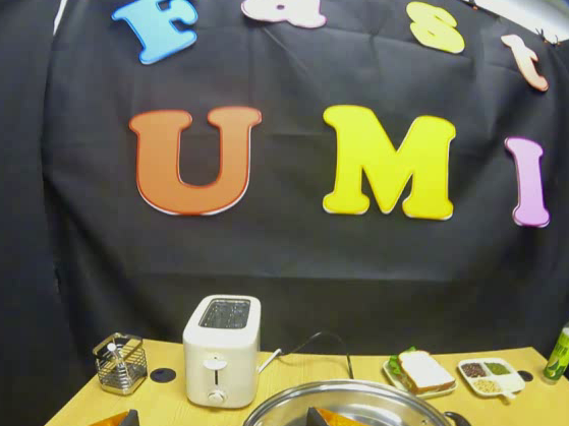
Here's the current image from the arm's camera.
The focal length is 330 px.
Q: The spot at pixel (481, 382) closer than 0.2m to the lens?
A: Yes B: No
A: B
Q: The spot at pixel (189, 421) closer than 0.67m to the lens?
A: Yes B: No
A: A
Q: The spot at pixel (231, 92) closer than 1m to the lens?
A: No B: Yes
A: B
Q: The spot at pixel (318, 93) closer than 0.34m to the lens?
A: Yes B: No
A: B
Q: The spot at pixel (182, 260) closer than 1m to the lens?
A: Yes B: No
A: A
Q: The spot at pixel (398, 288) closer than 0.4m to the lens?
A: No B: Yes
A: A
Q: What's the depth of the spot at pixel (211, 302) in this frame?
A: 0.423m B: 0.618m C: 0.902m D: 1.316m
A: B
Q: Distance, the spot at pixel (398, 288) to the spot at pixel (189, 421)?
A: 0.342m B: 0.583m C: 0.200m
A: B
